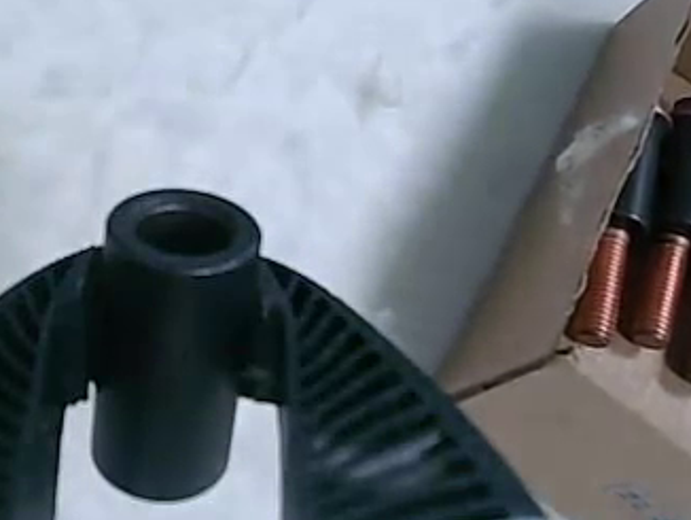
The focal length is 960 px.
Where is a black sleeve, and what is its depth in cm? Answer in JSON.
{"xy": [170, 361], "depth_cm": 12.1}
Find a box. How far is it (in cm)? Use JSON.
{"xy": [641, 83], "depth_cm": 23.1}
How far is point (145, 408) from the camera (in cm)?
12.5
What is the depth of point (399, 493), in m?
0.089
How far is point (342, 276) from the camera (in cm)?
22.9
